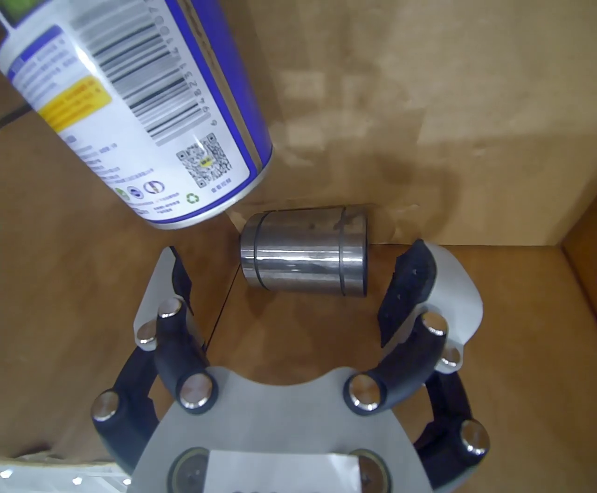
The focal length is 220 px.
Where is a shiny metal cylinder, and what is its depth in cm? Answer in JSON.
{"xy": [303, 262], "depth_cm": 12.5}
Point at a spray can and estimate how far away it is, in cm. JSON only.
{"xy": [135, 102], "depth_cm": 5.1}
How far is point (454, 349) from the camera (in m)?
0.069
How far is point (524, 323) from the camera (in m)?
0.107
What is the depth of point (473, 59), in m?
0.072
